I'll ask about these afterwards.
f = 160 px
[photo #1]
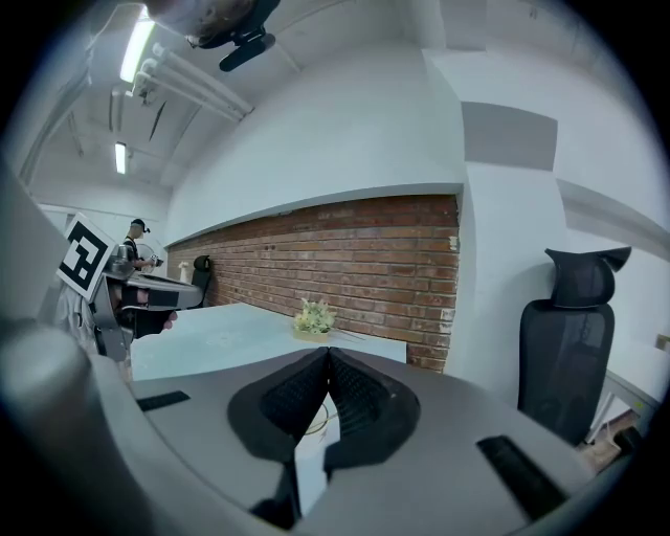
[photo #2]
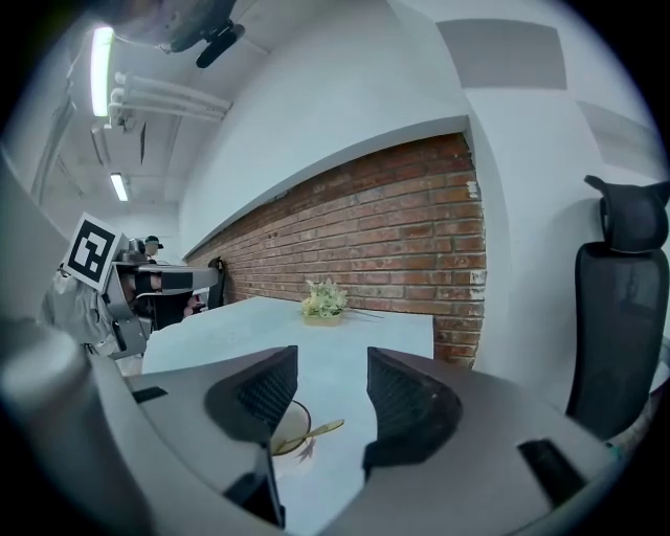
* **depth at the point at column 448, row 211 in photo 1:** 23.1 inches
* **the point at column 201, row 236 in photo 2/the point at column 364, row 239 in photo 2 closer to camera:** the point at column 364, row 239 in photo 2
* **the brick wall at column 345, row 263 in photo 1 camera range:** 31.5 inches
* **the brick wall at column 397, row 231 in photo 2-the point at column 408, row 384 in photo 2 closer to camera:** the point at column 408, row 384 in photo 2
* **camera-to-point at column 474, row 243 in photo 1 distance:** 16.0 inches
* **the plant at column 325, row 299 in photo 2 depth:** 23.7 inches
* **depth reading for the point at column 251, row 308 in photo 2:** 35.1 inches
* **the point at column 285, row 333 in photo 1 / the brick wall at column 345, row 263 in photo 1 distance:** 17.8 inches
